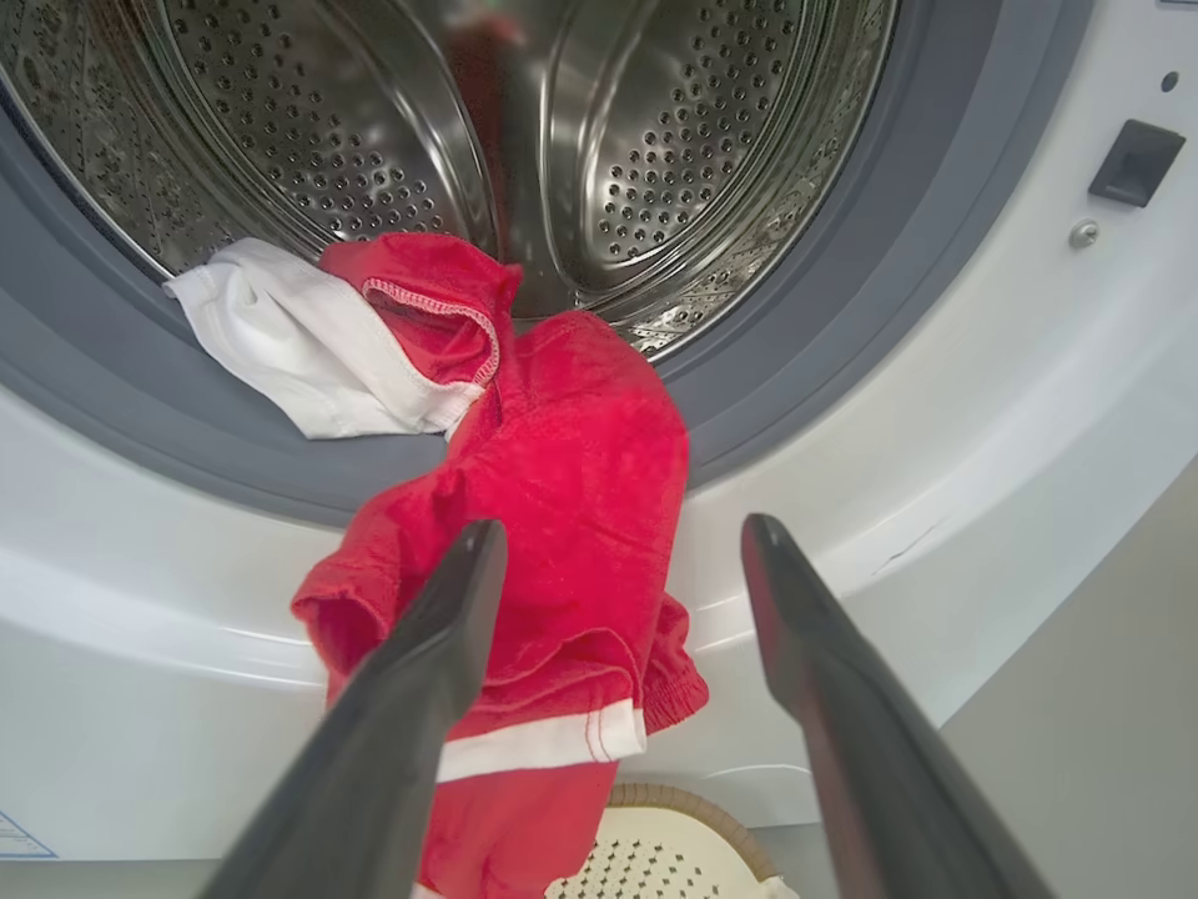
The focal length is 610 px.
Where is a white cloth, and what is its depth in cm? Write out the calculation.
Location: (291, 329)
Edge pixels: (204, 264), (421, 432)
Apparent size = sqrt((421 - 204)**2 + (432 - 264)**2) = 274 px
Physical size ~ 11.2 cm
Depth = focal length * physical size / apparent size = 610 * 11.2 / 274 = 24.9 cm
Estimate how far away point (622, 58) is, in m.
0.43
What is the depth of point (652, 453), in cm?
22.2
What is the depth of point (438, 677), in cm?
7.8
